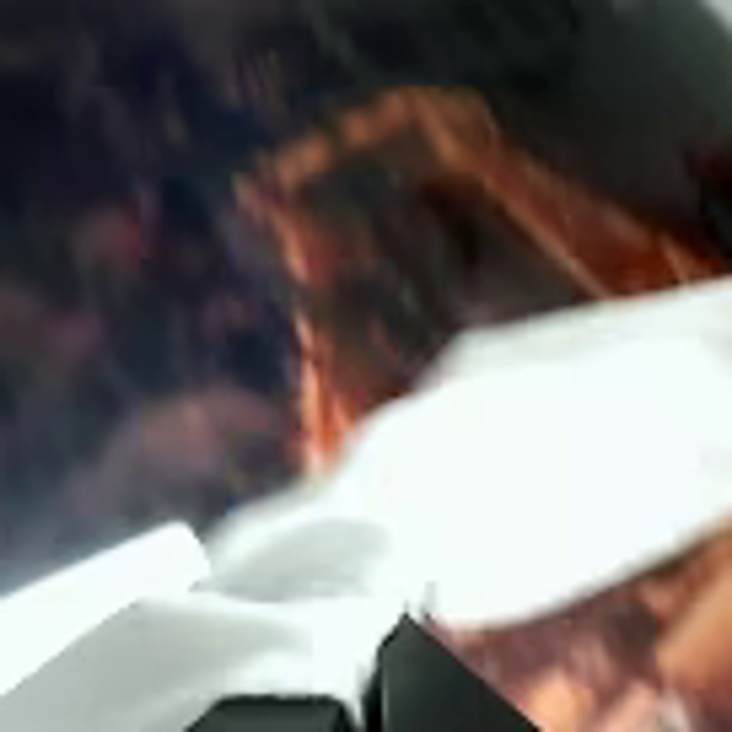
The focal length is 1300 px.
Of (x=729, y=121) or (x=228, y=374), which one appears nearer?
(x=228, y=374)

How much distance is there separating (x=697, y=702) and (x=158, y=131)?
0.446 metres

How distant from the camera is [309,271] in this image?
29.31 inches

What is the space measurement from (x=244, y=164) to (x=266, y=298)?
3.74 inches

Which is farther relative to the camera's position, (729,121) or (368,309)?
(729,121)

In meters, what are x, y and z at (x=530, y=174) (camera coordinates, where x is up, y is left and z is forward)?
(0.129, -0.111, 0.886)

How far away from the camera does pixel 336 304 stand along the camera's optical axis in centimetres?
74.0

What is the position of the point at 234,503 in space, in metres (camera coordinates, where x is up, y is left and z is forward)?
(-0.068, 0.065, 0.639)

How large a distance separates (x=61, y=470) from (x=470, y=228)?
0.336 m

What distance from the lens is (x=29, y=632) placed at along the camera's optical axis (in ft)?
1.821

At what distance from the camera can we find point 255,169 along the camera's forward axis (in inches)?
30.17

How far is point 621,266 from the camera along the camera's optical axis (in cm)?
88.1

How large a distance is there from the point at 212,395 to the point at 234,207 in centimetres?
12.9

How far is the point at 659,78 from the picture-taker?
40.40 inches

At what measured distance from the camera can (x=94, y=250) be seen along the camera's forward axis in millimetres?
680

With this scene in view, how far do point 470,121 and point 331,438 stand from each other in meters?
0.298

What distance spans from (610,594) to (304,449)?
0.659ft

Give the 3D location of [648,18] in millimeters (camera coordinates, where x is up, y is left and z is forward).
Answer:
(280, -228, 1066)

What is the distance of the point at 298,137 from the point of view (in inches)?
31.44

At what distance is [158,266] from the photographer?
2.276ft
